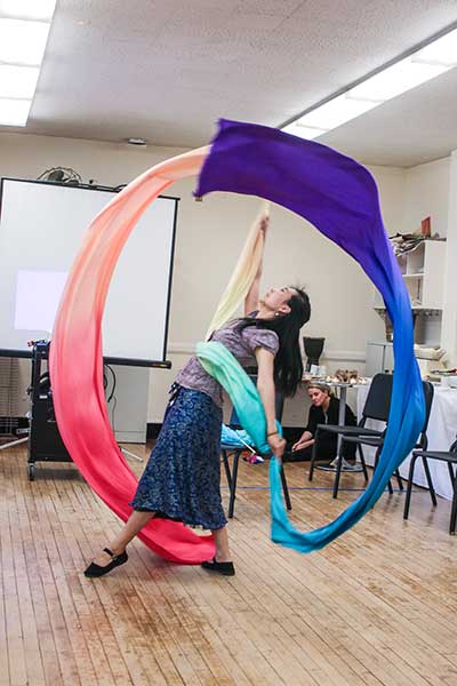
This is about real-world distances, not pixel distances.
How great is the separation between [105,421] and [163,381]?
4899 mm

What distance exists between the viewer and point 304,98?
7.55m

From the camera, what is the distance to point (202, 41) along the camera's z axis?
240 inches

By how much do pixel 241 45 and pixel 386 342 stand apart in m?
4.57

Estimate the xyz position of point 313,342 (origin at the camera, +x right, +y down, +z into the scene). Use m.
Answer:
(0.86, -0.01, 10.00)

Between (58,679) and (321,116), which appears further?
(321,116)

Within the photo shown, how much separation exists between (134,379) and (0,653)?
20.2ft

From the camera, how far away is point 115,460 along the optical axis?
503 cm

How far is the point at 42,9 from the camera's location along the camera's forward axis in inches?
212

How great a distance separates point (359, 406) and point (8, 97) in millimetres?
4061

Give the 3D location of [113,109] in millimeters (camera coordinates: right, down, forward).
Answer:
(-958, -1949, 8289)

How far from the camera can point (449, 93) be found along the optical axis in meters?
6.85

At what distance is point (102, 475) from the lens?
4.94m

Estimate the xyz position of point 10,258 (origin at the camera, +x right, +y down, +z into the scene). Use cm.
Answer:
(-192, -74, 876)

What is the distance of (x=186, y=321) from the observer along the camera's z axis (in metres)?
9.95

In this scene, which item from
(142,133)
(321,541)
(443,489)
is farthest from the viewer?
(142,133)

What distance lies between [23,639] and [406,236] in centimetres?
663

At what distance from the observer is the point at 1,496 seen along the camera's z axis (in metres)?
6.50

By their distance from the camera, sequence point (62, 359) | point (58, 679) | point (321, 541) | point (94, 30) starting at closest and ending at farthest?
point (58, 679), point (321, 541), point (62, 359), point (94, 30)

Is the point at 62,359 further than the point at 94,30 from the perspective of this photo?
No

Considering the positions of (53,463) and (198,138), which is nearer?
(53,463)

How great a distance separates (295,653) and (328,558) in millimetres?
1600

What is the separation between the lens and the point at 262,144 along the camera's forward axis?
3656mm
